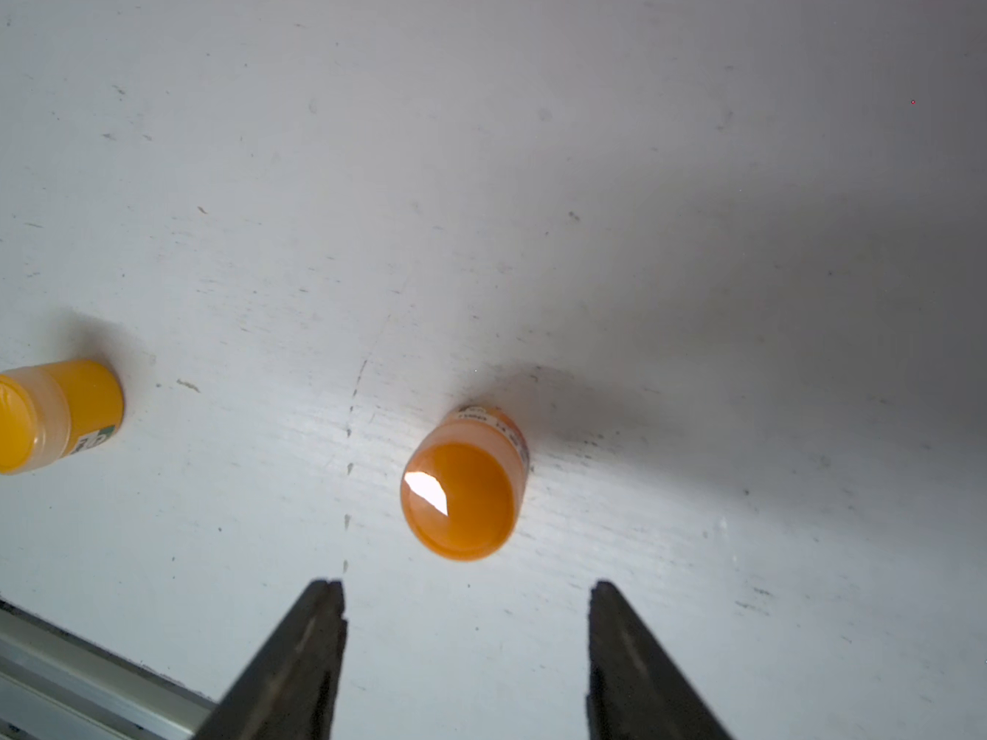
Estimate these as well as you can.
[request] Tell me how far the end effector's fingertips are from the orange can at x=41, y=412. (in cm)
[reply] 15.8 cm
